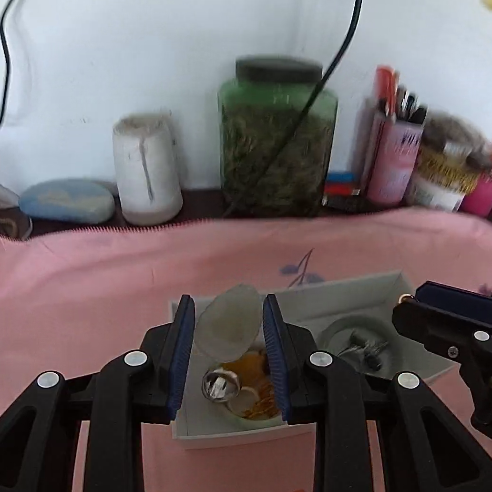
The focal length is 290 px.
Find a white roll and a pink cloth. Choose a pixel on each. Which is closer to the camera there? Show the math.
White roll: pixel (146, 170), depth: about 28.9 cm
Pink cloth: pixel (75, 287), depth: about 25.2 cm
Comparison: 25.2 < 28.9
Closer to the camera: pink cloth
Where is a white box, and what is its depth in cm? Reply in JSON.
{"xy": [365, 284], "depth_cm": 21.0}
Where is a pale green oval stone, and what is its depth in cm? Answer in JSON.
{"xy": [229, 323], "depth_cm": 12.6}
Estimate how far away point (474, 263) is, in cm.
26.4
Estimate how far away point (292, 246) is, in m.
0.274
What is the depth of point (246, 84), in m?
0.245
